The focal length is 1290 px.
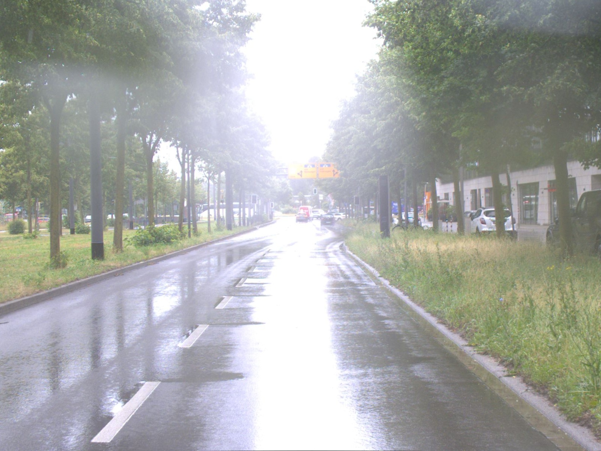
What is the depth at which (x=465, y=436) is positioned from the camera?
28.4ft

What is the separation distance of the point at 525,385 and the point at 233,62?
94.1ft

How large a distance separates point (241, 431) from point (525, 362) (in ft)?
11.6

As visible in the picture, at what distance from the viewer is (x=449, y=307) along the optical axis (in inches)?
723

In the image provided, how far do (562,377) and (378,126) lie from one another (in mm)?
47666

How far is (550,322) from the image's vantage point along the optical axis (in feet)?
42.9

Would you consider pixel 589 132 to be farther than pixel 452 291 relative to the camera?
Yes

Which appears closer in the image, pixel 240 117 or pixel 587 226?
pixel 587 226

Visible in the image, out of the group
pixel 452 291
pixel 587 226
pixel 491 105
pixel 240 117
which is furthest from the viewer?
pixel 240 117

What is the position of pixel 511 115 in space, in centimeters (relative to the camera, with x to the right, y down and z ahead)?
(469, -242, 2860)

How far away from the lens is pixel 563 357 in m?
11.0

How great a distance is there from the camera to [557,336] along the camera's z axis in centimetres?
1224

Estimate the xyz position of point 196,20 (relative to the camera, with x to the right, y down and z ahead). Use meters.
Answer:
(-2.52, -4.93, 31.12)

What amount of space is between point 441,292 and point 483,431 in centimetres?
1232

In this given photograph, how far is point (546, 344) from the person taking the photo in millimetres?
12092

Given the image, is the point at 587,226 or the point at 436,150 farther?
the point at 436,150

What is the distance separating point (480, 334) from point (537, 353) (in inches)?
114

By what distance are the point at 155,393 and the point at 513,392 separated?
11.4 ft

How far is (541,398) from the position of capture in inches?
400

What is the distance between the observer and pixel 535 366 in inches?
440

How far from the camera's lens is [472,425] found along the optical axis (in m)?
9.04

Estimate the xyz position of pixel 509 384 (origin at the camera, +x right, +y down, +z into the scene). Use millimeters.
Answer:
(1929, 1459, 11881)

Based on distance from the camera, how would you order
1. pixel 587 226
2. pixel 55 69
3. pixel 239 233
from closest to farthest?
pixel 55 69, pixel 587 226, pixel 239 233
